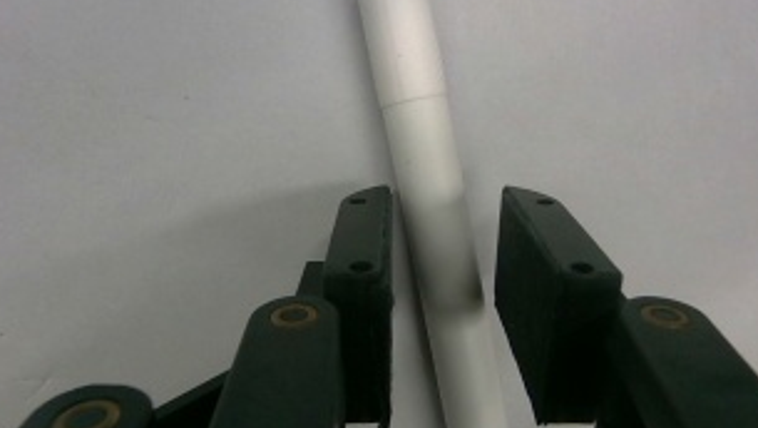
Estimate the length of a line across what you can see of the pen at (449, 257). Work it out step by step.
True span ≈ 1.2 cm
Edges: (413, 264), (476, 252)
Apparent span = √((476 − 413)² + (264 − 252)²) = 64 px
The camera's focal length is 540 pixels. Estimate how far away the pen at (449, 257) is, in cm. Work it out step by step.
Distance = focal length × true span / apparent span = 540 × 1.2 / 64 = 10.1 cm
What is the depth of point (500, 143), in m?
0.115
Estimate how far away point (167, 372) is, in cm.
10.6
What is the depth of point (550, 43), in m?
0.114
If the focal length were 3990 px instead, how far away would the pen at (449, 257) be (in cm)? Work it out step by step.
Distance = focal length × true span / apparent span = 3990 × 1.2 / 64 = 74.8 cm
